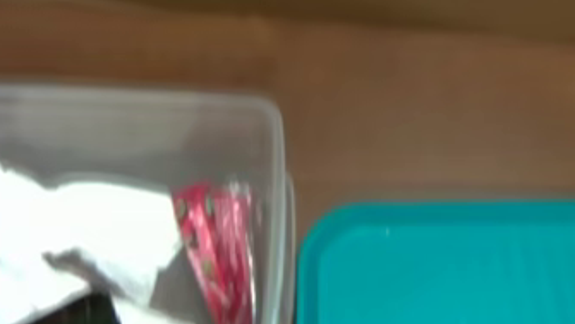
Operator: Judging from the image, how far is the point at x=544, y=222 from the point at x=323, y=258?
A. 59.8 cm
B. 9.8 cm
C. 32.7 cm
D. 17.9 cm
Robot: D
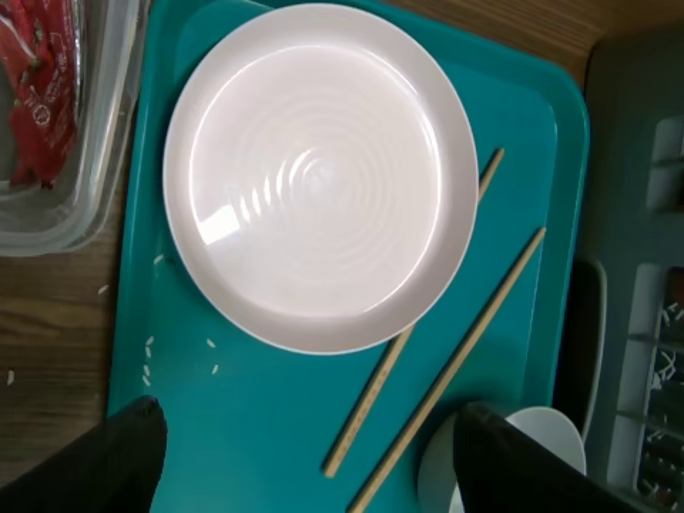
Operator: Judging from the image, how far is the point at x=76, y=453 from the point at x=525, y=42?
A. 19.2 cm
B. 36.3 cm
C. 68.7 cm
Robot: B
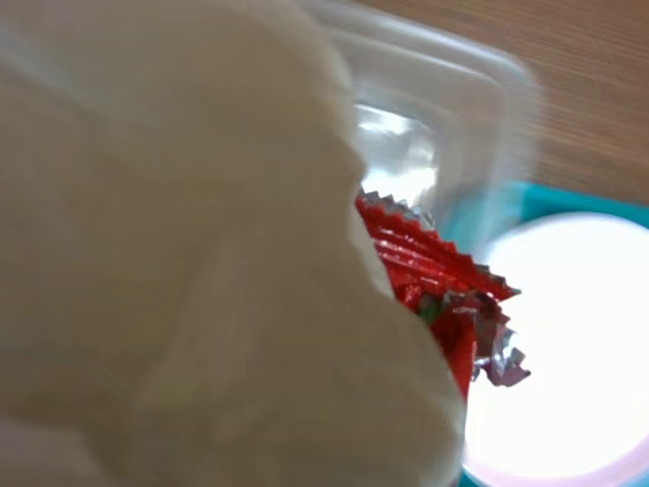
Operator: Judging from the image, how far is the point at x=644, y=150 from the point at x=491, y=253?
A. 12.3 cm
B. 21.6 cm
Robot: A
